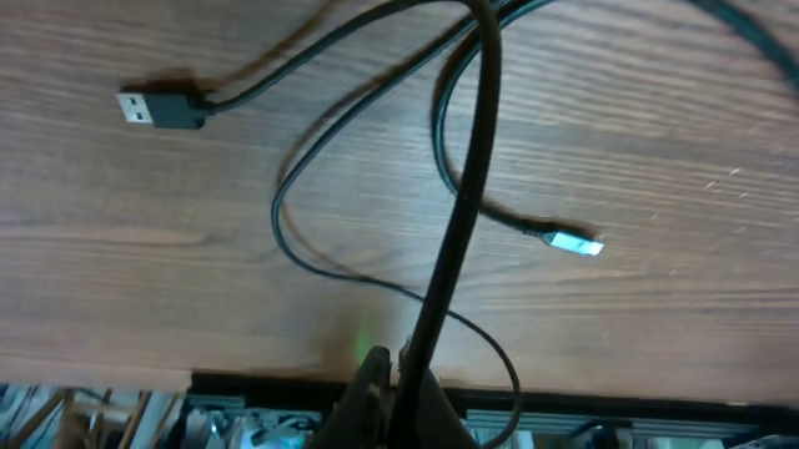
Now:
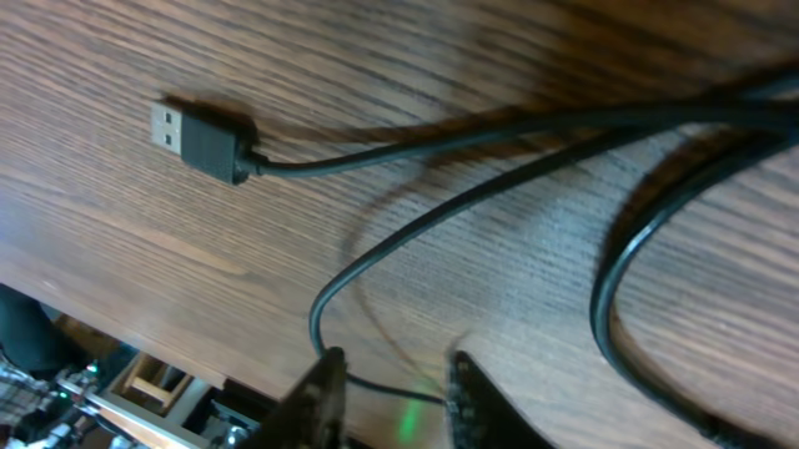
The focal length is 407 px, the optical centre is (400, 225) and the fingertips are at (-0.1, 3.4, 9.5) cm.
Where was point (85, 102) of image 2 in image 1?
[54, 123]
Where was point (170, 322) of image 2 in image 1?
[128, 329]
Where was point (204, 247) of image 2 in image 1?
[165, 226]
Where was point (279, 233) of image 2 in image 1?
[230, 188]
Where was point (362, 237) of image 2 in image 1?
[289, 169]
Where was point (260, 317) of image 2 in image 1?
[220, 279]
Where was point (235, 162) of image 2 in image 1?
[192, 113]
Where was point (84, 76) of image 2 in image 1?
[56, 102]
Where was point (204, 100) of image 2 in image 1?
[153, 79]
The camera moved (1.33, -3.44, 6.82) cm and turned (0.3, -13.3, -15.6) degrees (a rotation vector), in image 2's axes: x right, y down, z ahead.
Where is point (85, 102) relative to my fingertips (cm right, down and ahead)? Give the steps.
In image 1: (54, 123)
Lens distortion: small
Without the rotation = (54, 123) rotated by (-0.3, 13.3, 15.6) degrees = (224, 74)
Parallax in x = 224 - 85 = 139 px
Pixels from centre = 224 - 400 = -176 px
Depth = (focal length * move right - pixels from centre * move ahead) / parallax = (407 * 1.33 - (-176) * 6.82) / 139 = (541.31 - (-1200.32)) / 139 = 1741.63 / 139 = 12.5 cm
Right of the camera = (x - centre x) * depth / focal length = (85 - 400) * 12.5 / 407 = -9.7 cm
Down from the camera = (y - centre y) * depth / focal length = (102 - 225) * 12.5 / 407 = -3.8 cm
From the fingertips = (right, down, depth) - fingertips = (-9.7, -3.8, 12.5) - (-0.1, 3.4, 9.5) = (-9.6, -7.2, 3.0) cm
Between the fingers? no
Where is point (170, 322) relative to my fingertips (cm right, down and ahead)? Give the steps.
In image 1: (128, 329)
Lens distortion: small
Without the rotation = (128, 329) rotated by (-0.3, 13.3, 15.6) degrees = (232, 263)
Parallax in x = 232 - 170 = 62 px
Pixels from centre = 232 - 400 = -168 px
Depth = (focal length * move right - pixels from centre * move ahead) / parallax = (407 * 1.33 - (-168) * 6.82) / 62 = (541.31 - (-1145.76)) / 62 = 1687.07 / 62 = 27.2 cm
Right of the camera ≈ -15.5 cm
Down from the camera ≈ 6.6 cm
From the fingertips = (right, down, depth) - fingertips = (-15.5, 6.6, 27.2) - (-0.1, 3.4, 9.5) = (-15.4, 3.2, 17.7) cm
Between the fingers? no
